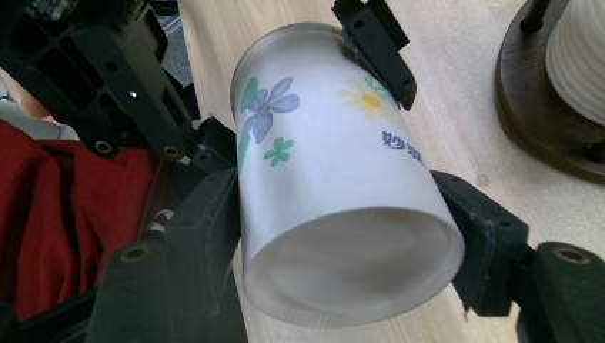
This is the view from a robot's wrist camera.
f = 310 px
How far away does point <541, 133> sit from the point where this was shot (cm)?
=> That's 13.3 cm.
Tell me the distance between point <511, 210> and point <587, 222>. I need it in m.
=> Somewhere around 0.027 m.
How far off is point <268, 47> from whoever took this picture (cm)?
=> It's roughly 9.5 cm from the lens.
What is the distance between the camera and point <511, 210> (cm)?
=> Estimated at 14.3 cm.
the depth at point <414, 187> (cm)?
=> Around 6.0 cm.
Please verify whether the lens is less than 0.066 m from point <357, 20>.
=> Nope
